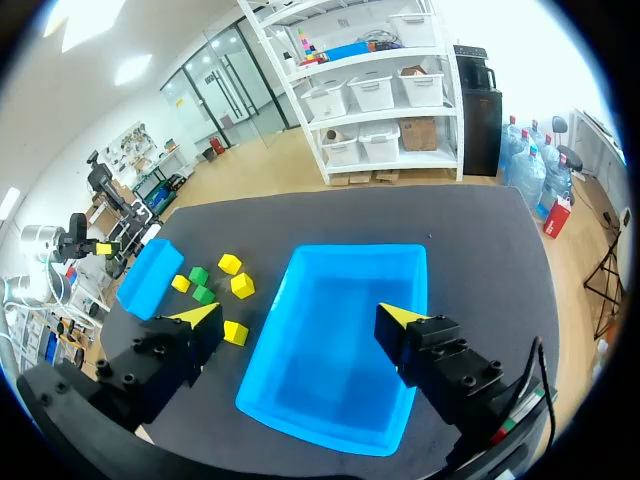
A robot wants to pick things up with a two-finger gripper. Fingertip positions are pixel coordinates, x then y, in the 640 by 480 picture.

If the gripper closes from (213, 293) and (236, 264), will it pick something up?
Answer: No

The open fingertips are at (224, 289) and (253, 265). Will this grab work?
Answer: No

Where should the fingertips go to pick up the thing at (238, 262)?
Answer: [[222, 281], [241, 253]]

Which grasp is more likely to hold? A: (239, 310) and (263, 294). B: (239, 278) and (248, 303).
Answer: B

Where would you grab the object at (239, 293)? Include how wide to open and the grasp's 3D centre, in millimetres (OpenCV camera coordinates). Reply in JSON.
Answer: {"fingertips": [[244, 307], [248, 272]], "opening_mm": 75, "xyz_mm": [-110, 101, 363]}

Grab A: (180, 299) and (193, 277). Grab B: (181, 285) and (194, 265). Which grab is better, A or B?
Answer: A

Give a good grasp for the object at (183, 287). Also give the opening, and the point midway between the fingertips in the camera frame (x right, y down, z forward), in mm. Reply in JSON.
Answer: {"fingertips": [[177, 294], [190, 277]], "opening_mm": 54, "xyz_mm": [-299, 127, 440]}

